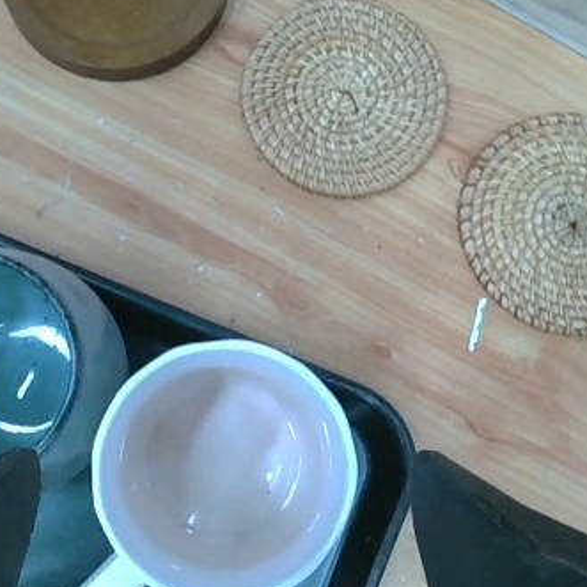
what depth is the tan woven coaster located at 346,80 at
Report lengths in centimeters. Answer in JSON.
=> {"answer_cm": 32.5}
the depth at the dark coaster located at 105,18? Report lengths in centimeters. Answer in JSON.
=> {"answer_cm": 31.7}
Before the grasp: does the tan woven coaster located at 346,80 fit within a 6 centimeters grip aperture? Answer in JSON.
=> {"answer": false}
